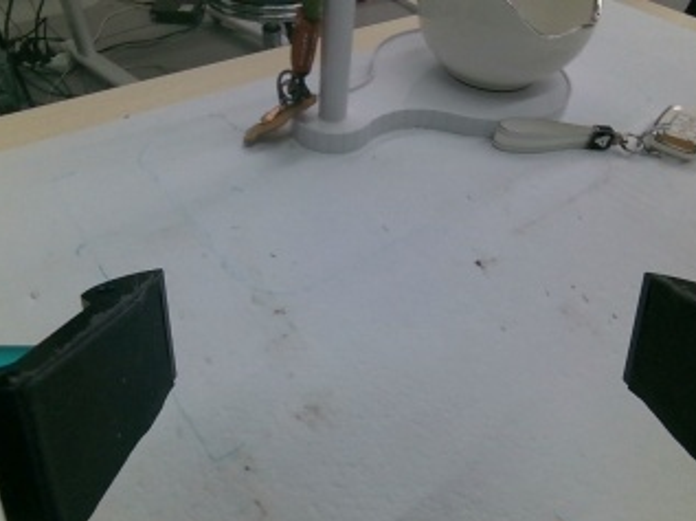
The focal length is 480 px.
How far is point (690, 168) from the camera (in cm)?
35.5
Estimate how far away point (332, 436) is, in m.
0.194
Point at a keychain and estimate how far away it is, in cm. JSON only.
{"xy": [681, 132], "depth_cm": 35.7}
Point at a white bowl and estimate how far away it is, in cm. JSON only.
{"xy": [501, 42], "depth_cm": 32.6}
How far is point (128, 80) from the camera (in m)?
1.473
